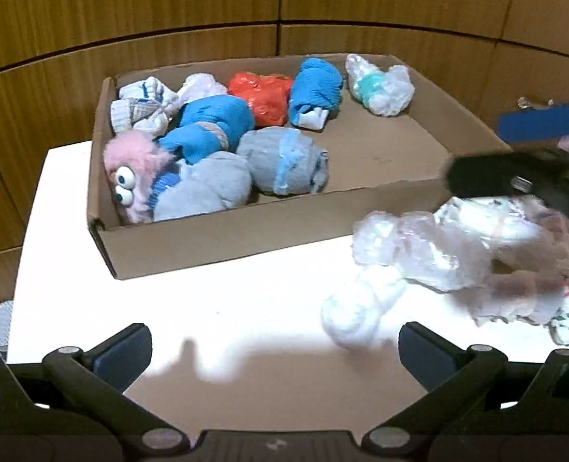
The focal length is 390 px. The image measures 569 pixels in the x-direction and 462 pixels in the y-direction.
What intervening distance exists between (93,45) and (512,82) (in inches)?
21.52

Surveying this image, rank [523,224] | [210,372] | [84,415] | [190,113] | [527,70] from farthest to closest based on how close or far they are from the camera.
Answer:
[527,70] → [190,113] → [523,224] → [210,372] → [84,415]

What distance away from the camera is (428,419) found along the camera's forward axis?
63 millimetres

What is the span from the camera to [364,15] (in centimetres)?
34.3

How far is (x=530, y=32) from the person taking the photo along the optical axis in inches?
16.04

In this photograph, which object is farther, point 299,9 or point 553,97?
point 553,97

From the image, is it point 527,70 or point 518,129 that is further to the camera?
point 527,70

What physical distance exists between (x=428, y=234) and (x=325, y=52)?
9.93 inches

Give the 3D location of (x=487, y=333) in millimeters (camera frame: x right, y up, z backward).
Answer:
(115, -58, -190)

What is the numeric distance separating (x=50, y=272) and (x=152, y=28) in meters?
0.221

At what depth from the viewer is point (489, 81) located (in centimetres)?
45.6

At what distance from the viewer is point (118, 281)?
19.7 centimetres

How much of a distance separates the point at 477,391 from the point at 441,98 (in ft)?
0.992

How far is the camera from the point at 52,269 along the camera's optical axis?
19.9 cm

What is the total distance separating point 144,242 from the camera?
0.591 ft

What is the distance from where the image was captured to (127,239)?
0.574 ft

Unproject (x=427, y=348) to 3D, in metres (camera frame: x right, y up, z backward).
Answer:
(0.042, -0.035, -0.104)

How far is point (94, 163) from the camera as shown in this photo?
0.651ft

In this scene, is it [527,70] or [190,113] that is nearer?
[190,113]

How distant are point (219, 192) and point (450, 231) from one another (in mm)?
127

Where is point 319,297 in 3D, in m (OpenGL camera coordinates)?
(0.018, -0.035, -0.202)

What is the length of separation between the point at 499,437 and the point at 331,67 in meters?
0.329

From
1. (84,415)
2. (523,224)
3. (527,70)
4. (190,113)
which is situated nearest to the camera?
(84,415)
